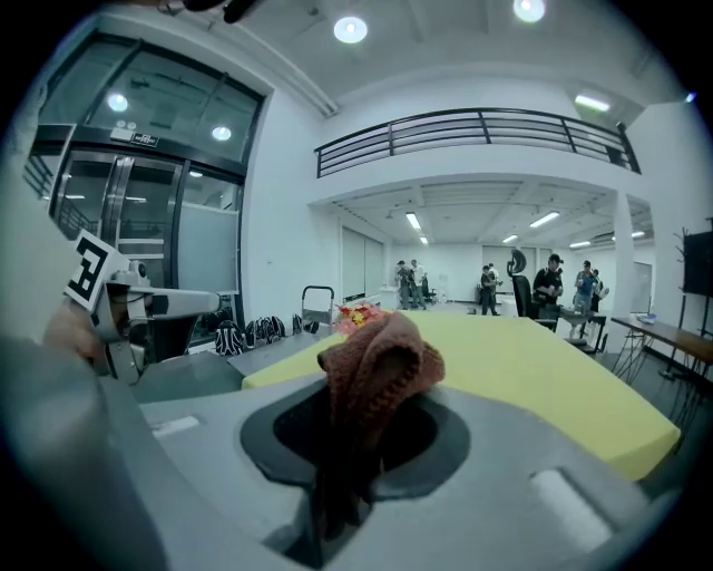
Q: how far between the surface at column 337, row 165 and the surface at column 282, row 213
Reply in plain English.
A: Approximately 1.44 m.
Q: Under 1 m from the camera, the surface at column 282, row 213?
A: no
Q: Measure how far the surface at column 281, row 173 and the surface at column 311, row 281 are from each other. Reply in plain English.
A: Roughly 2.08 m in a straight line.
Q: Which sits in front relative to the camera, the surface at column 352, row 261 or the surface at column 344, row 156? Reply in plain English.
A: The nearer one is the surface at column 344, row 156.
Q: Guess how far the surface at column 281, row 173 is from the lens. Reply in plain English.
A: Around 2.42 m.
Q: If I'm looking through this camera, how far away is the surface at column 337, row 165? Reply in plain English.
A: The camera is 2.84 m from the surface at column 337, row 165.
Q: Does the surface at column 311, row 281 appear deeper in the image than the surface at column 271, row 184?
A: yes
